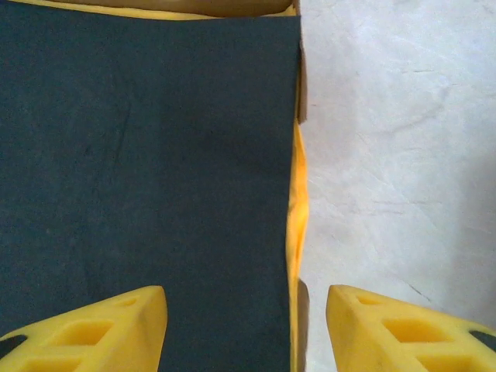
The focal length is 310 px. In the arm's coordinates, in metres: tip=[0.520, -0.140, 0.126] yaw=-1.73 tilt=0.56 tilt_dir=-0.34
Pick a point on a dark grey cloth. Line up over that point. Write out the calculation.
Dark grey cloth: pixel (147, 129)
Going straight down, the gripper lands at: (232, 269)
Gap right in the picture ≈ -0.042 m
Gap up in the picture ≈ 0.071 m
Picture right, in the arm's axes = (cos(yaw), sin(yaw)) = (cos(-1.73), sin(-1.73)) = (-0.159, -0.987)
Picture up, in the arm's axes = (-sin(yaw), cos(yaw)) = (0.987, -0.159)
Move = gap right × picture right + gap up × picture up = -0.042 × (-0.159, -0.987) + 0.071 × (0.987, -0.159) = (0.077, 0.030) m
New position = tip + move = (0.520, -0.140) + (0.077, 0.030) = (0.597, -0.110) m
Distance to move = √(0.077² + 0.030²) = 0.083 m
Already lined up (within 0.02 m)? 0.083 ≥ 0.02, so no
